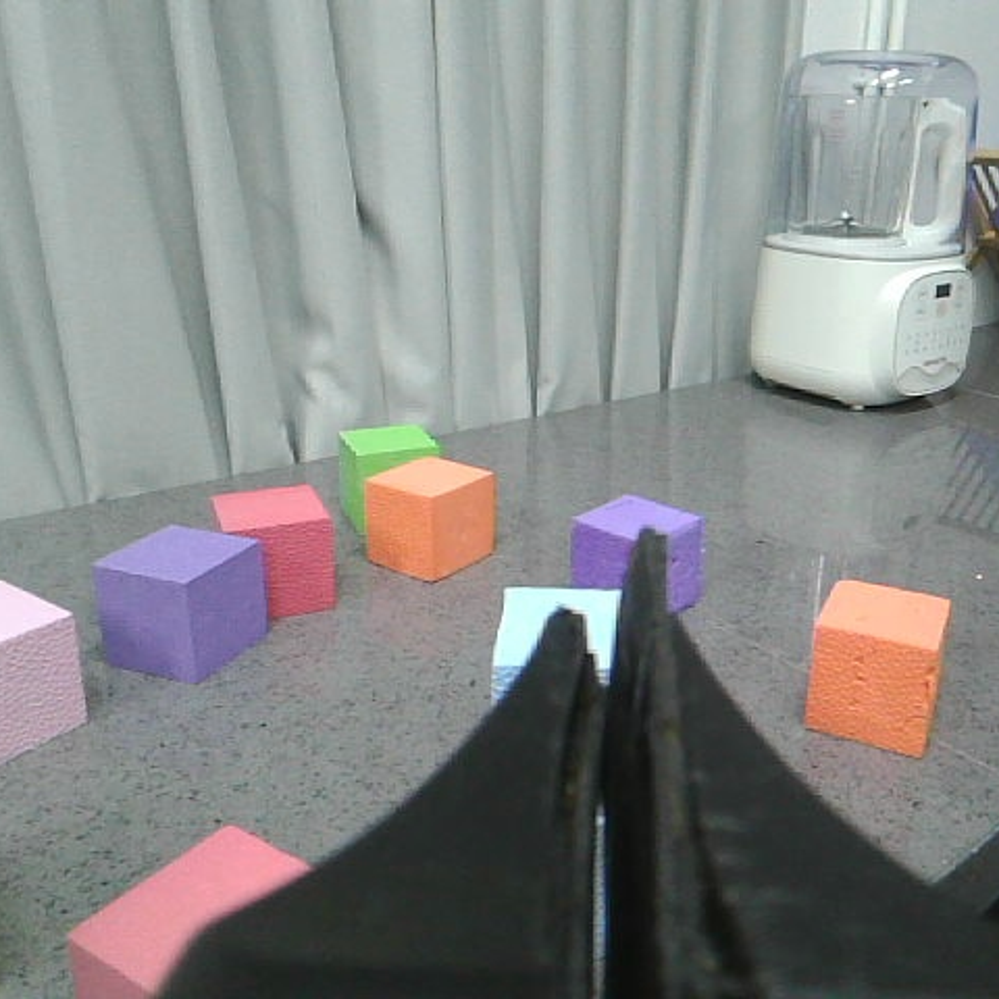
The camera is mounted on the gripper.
1. From this photo, how wide is the orange cube at (879, 635)? Use a full sentence.
A grasp on the orange cube at (879, 635) requires a jaw opening of about 0.061 m.
2. distance camera the orange cube at (879, 635)
Use a full sentence.
The camera is separated from the orange cube at (879, 635) by 0.497 m.
